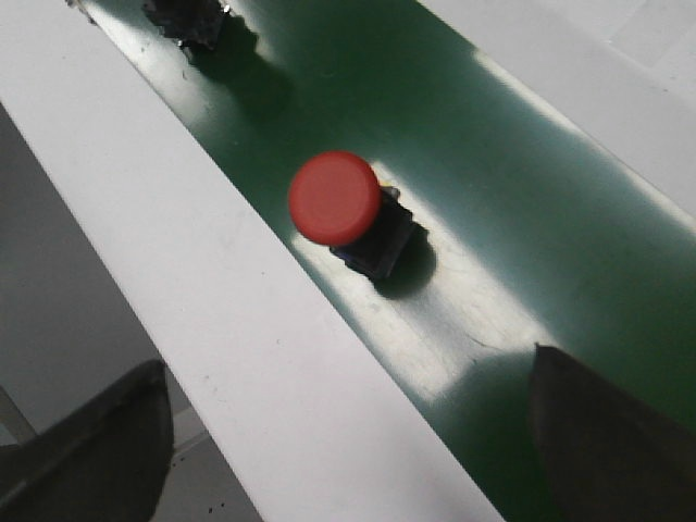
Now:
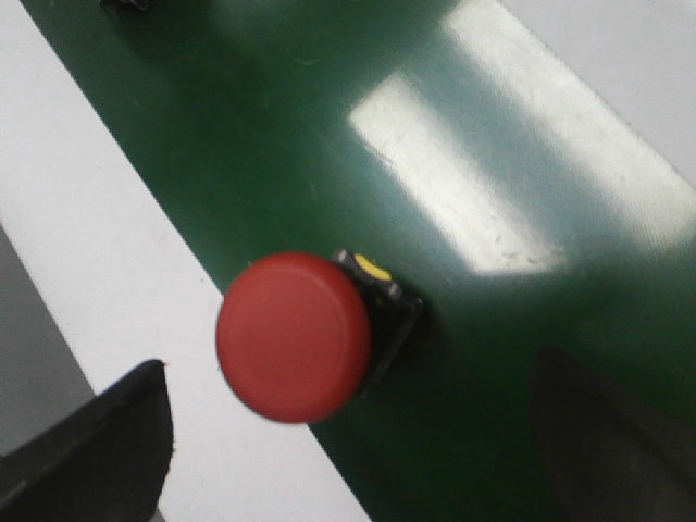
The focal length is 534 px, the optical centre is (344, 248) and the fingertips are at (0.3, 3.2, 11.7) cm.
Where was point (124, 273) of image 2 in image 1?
[198, 274]
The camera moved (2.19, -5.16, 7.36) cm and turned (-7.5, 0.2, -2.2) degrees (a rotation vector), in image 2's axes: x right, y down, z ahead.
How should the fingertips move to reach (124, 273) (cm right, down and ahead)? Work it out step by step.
Same point in image 1: (198, 274)
Lens distortion: small
With the camera's turn undone = (198, 274) rotated by (7.5, -0.2, 2.2) degrees = (196, 198)
Parallax in y = 198 - 273 = -75 px
Pixels from centre = 198 - 248 = -50 px
Depth = (focal length × move down - pixels from centre × move ahead) / parallax = (534 × (-5.16) - (-50) × 7.36) / (-75) = (-2755.44 - (-368)) / (-75) = -2387.44 / (-75) = 31.8 cm
Right of the camera = (x - centre x) × depth / focal length = (124 - 344) × 31.8 / 534 = -13.1 cm
Down from the camera = (y - centre y) × depth / focal length = (273 - 248) × 31.8 / 534 = 1.5 cm
Offset = (right, down, depth) - fingertips = (-13.1, 1.5, 31.8) - (0.3, 3.2, 11.7) = (-13.4, -1.7, 20.1) cm
Is that point where the fingertips would close? no
